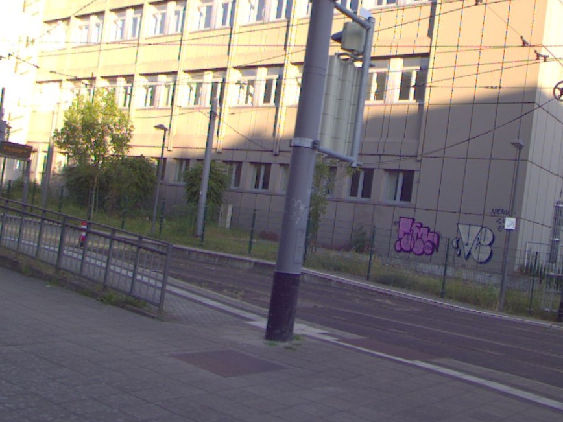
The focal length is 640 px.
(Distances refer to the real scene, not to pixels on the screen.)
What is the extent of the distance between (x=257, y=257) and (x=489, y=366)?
51.6 ft

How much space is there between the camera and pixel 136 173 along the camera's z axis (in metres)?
38.5

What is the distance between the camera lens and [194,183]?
34.0 metres

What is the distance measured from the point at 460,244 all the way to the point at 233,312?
63.3ft

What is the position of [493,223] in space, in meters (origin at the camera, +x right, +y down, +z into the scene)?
(8.91, 0.49, 26.43)

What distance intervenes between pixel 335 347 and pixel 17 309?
4112 mm

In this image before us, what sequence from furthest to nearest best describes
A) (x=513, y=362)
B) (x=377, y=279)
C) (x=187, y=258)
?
(x=187, y=258) > (x=377, y=279) > (x=513, y=362)

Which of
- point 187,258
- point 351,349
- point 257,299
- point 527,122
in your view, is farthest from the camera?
point 527,122

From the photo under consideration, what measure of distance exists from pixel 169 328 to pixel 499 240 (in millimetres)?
20737

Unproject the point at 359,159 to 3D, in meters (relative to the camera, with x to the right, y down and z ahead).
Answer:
(1.08, -0.69, 8.83)

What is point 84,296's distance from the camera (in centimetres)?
987

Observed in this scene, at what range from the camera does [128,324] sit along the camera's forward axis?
8208 millimetres

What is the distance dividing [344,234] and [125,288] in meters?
21.4

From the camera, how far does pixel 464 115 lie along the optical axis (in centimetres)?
2787

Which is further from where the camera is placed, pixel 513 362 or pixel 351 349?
pixel 513 362

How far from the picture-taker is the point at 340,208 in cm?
3165

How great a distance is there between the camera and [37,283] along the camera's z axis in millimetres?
10790

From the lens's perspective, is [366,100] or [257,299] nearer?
[366,100]

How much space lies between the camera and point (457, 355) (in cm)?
863

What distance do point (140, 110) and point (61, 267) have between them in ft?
111

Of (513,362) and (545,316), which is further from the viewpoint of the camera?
(545,316)

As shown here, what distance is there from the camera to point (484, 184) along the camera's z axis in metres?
26.9

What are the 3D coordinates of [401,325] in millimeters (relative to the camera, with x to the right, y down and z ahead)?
(2203, 2005, 11536)
